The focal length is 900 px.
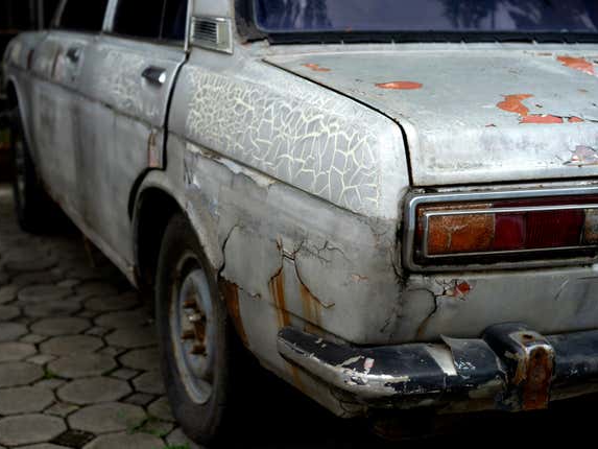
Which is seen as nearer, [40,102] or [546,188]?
[546,188]

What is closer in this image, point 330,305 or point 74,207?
point 330,305

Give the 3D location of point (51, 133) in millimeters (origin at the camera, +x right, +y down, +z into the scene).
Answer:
(-1281, -473, 4636)

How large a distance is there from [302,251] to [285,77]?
1.80ft

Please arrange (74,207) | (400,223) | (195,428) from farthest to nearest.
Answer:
(74,207), (195,428), (400,223)

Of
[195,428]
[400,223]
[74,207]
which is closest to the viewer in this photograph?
[400,223]

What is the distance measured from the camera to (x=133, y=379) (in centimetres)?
376

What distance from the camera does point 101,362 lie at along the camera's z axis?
3.93 meters

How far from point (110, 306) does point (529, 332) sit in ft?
9.64

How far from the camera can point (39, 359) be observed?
156 inches

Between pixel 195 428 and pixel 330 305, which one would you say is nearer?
pixel 330 305

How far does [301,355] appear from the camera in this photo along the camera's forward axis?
223 cm

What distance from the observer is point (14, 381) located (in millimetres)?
3721

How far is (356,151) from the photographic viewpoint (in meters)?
2.12

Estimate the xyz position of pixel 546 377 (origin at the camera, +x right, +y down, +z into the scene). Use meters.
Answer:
(0.58, 0.36, 2.12)

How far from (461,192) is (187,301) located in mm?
1353

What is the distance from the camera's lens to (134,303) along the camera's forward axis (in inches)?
185

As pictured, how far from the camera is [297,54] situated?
2.75 metres

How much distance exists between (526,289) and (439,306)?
222 millimetres

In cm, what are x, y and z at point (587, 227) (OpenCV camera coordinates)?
(69, 1, 215)

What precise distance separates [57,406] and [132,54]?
1.41m

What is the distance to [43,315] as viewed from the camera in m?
4.50

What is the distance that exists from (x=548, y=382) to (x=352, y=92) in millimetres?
862
